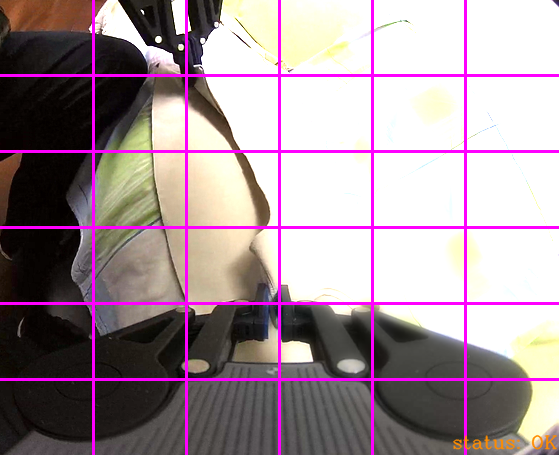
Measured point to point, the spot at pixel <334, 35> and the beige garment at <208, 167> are 782 mm apart.
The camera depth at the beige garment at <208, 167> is 237 mm.
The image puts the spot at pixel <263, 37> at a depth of 867 mm.
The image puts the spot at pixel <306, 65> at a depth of 708 mm.
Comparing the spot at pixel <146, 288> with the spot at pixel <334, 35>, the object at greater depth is the spot at pixel <334, 35>.
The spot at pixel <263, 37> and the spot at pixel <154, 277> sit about 1040 mm from each other.
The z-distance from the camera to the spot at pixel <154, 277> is 205 mm.
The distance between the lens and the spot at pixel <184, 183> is 222 mm.
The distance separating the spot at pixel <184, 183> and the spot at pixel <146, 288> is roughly 99 mm.
